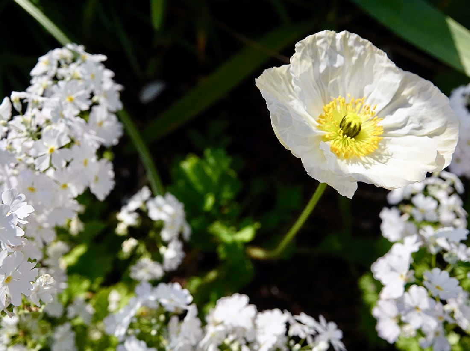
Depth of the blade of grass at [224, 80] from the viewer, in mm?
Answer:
331 mm
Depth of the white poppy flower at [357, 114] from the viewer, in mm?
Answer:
239 mm
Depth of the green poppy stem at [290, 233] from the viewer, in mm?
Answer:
253 mm
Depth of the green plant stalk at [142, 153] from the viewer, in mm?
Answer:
284 mm
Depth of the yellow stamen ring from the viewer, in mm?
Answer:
236 mm
